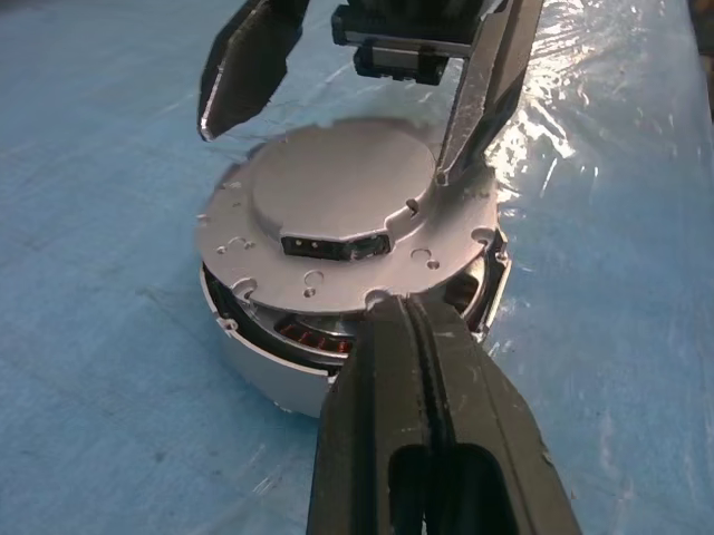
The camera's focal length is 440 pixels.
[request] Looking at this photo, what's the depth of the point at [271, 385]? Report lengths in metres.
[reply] 0.116 metres
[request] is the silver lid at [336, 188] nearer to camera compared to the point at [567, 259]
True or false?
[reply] true
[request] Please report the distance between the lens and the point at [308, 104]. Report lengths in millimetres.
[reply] 276 millimetres
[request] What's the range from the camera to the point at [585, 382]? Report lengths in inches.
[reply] 5.7 inches
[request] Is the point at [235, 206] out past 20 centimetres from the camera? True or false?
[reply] false
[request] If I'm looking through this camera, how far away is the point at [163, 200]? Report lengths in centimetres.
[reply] 20.6 centimetres
